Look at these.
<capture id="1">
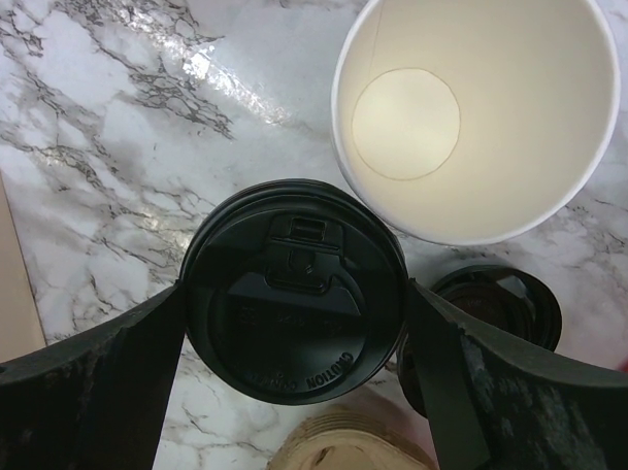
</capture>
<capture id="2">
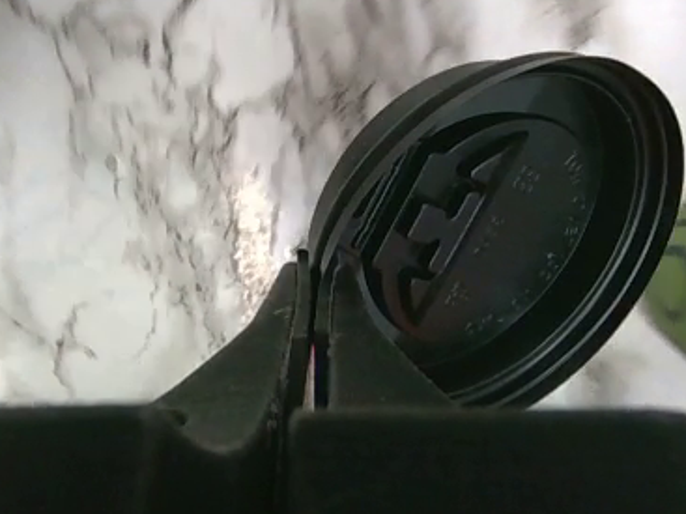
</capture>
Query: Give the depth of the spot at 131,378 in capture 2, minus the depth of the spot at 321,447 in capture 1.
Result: 0.036 m
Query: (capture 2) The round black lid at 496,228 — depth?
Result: about 0.169 m
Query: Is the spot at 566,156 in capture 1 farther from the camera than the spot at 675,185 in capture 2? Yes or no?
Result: no
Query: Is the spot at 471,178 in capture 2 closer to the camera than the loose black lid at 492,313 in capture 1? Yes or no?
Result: yes
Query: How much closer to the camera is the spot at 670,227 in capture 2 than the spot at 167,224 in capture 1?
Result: 0.084 m
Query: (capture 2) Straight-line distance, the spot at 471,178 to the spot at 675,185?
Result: about 0.053 m
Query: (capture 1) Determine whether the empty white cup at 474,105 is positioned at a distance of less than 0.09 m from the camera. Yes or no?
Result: no
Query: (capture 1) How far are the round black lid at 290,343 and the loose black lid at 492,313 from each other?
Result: about 0.160 m
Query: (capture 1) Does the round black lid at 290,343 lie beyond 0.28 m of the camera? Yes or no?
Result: no
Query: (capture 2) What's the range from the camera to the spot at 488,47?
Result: about 0.250 m
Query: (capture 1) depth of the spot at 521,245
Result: about 0.262 m
